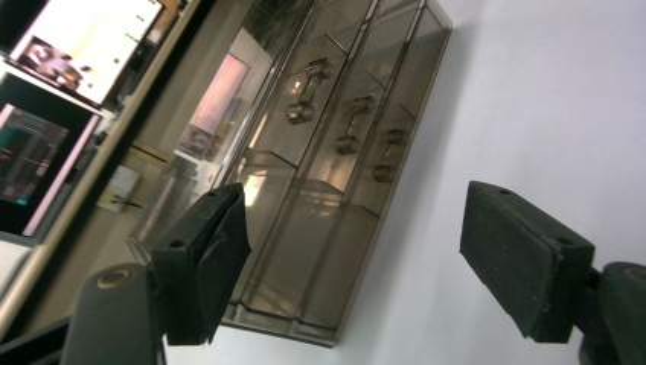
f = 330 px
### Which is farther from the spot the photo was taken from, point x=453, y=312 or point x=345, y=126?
Point x=345, y=126.

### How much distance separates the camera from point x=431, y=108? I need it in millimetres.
223 mm.

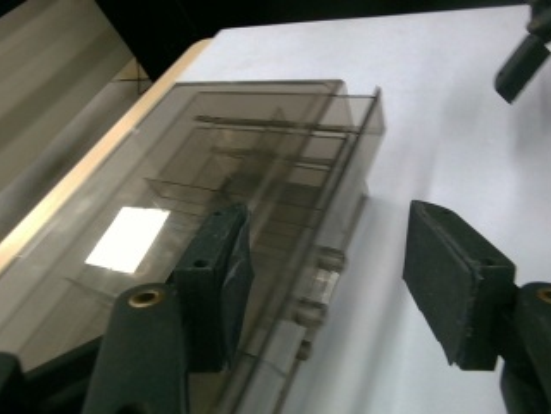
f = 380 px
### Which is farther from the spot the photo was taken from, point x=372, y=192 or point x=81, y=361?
Point x=372, y=192.

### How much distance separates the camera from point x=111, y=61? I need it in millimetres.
1820 mm.

